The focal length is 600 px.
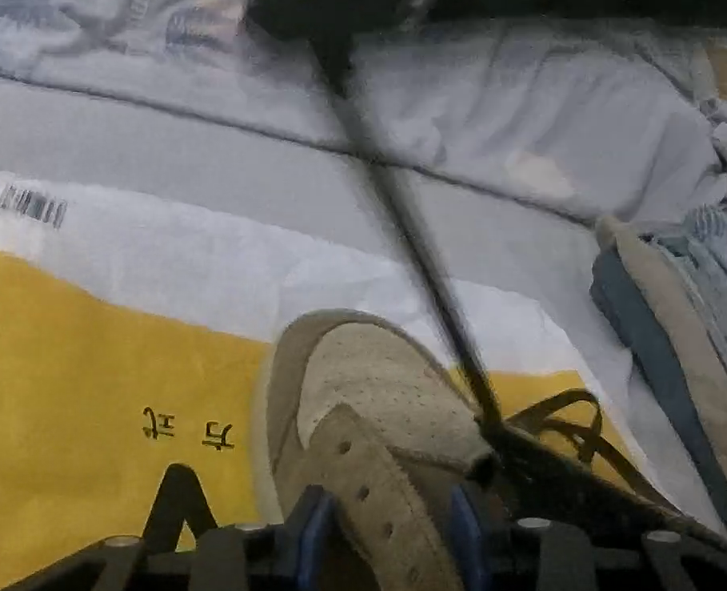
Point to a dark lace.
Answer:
(409,226)

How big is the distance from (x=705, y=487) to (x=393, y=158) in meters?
0.429

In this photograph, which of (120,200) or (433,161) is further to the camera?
(433,161)

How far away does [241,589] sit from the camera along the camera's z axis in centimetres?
7.8

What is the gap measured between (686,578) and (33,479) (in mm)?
178

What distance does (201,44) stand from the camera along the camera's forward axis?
0.627 m

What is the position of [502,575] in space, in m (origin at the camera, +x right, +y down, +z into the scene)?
(0.024, 0.049, 0.095)

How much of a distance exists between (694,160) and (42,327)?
966 millimetres

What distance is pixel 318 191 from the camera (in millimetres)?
473

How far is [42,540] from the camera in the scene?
5.91 inches

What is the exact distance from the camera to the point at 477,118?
2.596 feet

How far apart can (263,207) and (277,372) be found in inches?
8.60

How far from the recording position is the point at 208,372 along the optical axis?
25.2cm

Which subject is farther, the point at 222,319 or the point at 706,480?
the point at 706,480

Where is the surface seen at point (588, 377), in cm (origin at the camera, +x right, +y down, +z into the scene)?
(13.4, 4.8, 33.9)

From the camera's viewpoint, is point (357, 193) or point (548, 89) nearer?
point (357, 193)

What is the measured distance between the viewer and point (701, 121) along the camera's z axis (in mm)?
890

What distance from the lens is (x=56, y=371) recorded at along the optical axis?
0.654 feet

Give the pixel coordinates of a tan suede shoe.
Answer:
[369,402]
